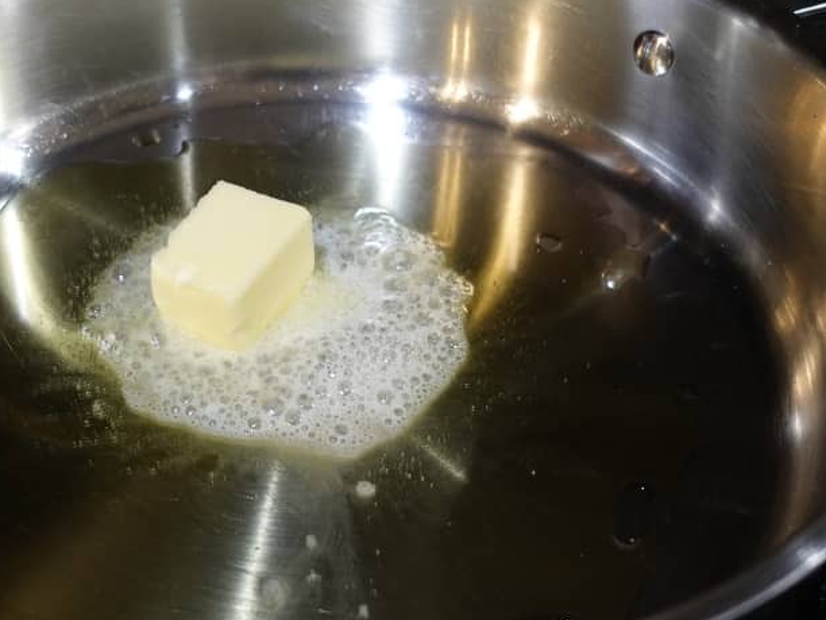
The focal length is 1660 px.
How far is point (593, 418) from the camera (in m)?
0.416
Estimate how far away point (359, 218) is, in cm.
47.4
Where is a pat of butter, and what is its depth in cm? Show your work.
Position in the image: (231, 266)
Opposite edges: (168, 323), (300, 204)
Span in pixels = √((300 − 168)² + (323 − 204)²) = 178 px
True span ≈ 4.6 cm
Depth = focal length × true span / span in pixels = 1660 × 4.6 / 178 = 42.9 cm
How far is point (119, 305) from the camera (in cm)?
44.9
